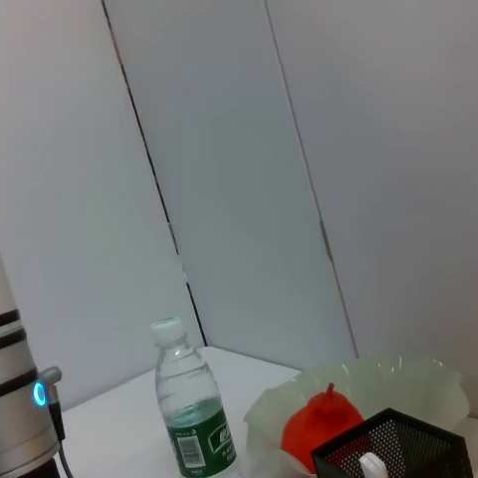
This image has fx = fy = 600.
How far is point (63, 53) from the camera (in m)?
0.972
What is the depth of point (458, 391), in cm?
55.0
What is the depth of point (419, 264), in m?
0.600
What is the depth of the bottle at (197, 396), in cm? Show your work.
Physical size ≈ 5.9 cm
Edges: (160, 407), (218, 391)
Size in pixels = √((218 - 160)² + (407 - 391)²) = 60 px
Distance from the camera = focal length · physical size / size in pixels = 600 · 5.9 / 60 = 59.0 cm
